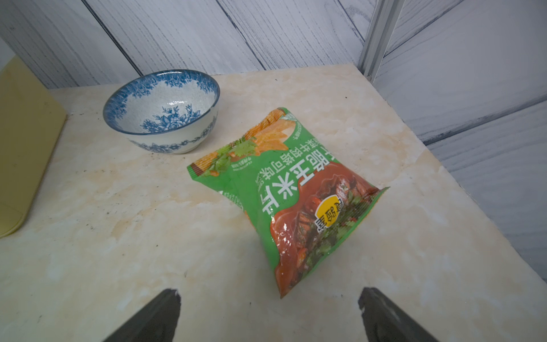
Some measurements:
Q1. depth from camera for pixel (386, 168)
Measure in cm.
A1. 21.8 cm.

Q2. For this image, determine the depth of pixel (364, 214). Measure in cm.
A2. 15.7 cm.

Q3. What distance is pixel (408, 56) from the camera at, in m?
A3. 0.315 m.

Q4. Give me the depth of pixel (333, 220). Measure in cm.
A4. 14.3 cm.

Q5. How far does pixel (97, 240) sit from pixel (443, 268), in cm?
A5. 29.9 cm.

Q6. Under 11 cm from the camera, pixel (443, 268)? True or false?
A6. False.

